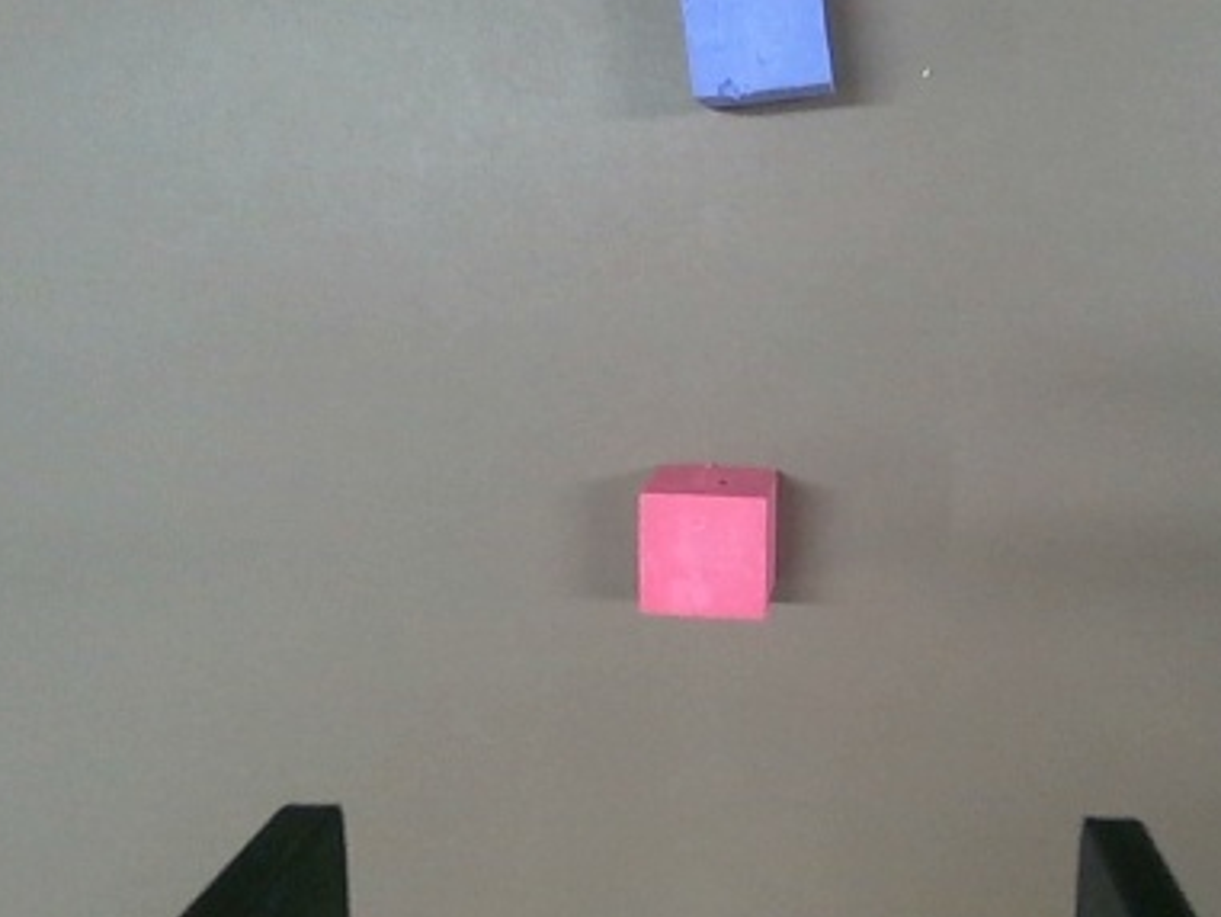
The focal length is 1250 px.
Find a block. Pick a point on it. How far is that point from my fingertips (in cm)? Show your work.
Where the fingertips would meet: at (714, 887), depth ≈ 16.4 cm
Block: at (757, 43), depth ≈ 53.3 cm
Forward = object depth - fingertip depth = 53.3 - 16.4 = 36.9 cm
Right of the fingertips ≈ -0.4 cm
Down from the fingertips ≈ -22.3 cm
Total distance = √(forward² + right² + down²) = √(36.9² + (-0.4)² + (-22.3)²) = 43.1 cm
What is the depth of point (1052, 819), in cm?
65.2
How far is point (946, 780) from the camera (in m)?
0.651
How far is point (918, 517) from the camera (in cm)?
62.7
